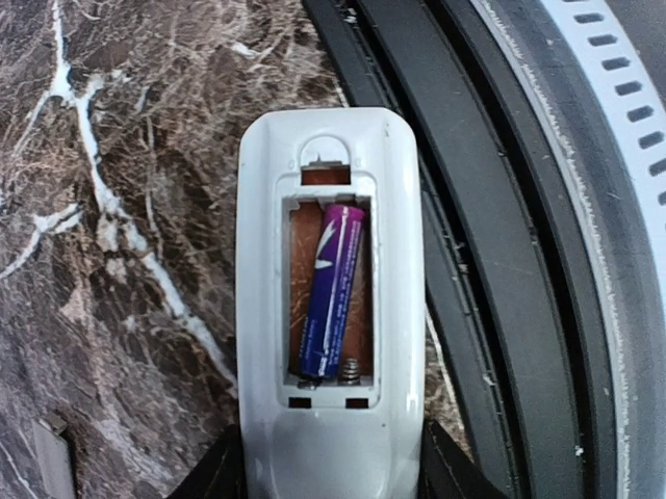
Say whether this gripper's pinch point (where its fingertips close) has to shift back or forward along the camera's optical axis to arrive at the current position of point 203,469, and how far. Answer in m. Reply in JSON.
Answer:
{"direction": "back", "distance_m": 0.026}

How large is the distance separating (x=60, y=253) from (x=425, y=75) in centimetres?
15.3

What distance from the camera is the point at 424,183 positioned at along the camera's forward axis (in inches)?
4.10

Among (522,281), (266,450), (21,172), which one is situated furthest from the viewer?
(21,172)

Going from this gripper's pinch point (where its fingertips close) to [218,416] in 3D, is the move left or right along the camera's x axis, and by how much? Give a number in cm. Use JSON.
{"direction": "left", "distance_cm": 3.9}

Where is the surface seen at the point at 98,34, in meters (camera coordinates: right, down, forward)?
(-0.103, -0.099, 0.119)

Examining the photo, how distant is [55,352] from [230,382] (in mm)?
84

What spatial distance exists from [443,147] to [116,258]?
119mm

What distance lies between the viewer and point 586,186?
3.75 inches

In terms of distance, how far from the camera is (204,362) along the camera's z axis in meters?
0.111

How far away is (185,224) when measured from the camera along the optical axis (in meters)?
0.112

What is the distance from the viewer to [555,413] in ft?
0.319

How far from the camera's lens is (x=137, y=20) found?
11.7 cm

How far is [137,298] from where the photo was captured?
11.4cm

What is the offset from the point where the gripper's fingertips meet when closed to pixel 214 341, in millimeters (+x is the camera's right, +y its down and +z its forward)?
(-38, -24, 18)

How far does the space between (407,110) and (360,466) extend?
4.06 inches

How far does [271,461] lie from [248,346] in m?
0.030

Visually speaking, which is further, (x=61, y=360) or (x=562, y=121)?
(x=61, y=360)

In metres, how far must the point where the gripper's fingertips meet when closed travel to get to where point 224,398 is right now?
0.040

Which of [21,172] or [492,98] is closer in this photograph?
[492,98]

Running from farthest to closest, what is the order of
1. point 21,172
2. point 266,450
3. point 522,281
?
point 21,172, point 522,281, point 266,450

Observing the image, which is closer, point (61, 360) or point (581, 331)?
point (581, 331)

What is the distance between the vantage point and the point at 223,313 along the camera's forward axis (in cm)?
11.0

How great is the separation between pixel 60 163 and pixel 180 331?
9.0 centimetres

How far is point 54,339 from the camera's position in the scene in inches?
4.66

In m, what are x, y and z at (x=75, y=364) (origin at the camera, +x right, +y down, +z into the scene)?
(-0.102, 0.047, 0.117)

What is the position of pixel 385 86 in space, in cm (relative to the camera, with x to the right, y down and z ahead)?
(2.0, -5.3, 10.6)
